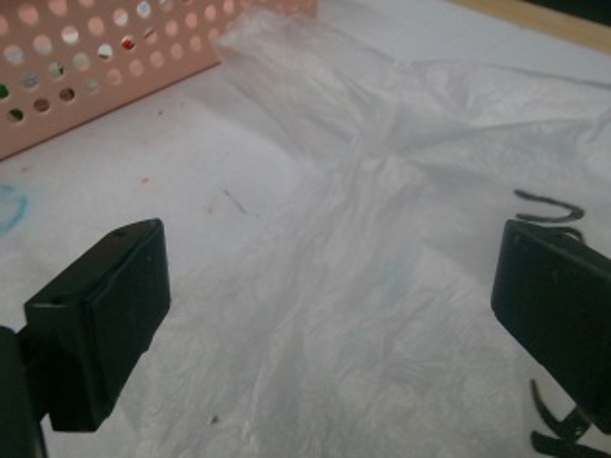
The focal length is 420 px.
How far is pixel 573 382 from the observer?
0.244 feet

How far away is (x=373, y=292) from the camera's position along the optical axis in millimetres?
176

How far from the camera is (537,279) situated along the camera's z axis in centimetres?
8.3

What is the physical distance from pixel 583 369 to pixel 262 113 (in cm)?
22.5

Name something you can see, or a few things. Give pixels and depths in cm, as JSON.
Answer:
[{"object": "bag", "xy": [428, 172], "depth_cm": 22.1}]

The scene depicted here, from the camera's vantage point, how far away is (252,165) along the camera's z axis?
0.230m

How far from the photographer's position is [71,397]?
6.4cm

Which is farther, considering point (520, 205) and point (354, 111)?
point (354, 111)

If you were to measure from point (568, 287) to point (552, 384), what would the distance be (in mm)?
96

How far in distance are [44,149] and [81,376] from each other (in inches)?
8.83

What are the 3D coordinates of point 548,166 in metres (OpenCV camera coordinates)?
(0.128, -0.033, 0.220)

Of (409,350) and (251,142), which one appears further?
(251,142)

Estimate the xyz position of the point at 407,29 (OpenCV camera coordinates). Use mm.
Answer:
(81, -159, 330)

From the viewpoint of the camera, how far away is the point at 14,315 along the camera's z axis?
171 millimetres

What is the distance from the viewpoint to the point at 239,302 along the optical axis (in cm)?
17.5

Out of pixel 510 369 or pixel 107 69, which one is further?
pixel 107 69

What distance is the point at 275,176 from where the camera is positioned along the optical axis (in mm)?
224

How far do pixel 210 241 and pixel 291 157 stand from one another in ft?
0.229
